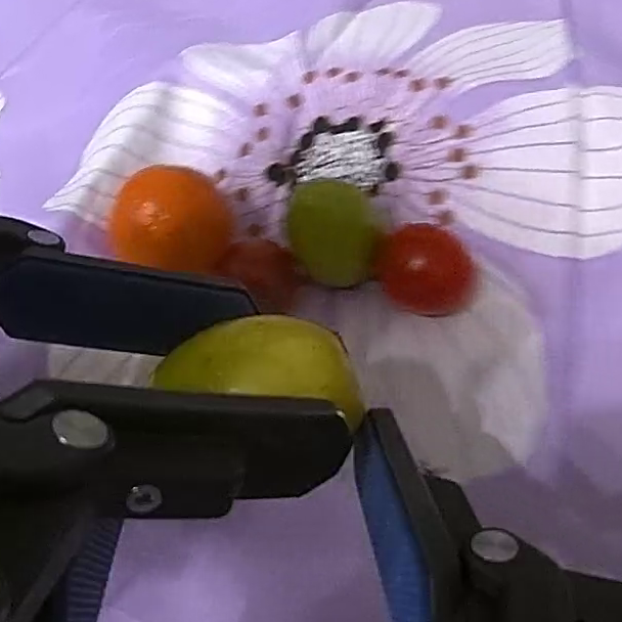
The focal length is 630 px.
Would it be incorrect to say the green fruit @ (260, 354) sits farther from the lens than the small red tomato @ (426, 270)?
Yes.
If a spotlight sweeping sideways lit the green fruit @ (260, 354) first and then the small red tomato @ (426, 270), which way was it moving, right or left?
Right.
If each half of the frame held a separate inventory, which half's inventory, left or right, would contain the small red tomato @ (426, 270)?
Right.
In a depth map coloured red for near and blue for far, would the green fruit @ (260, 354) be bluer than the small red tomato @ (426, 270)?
No.
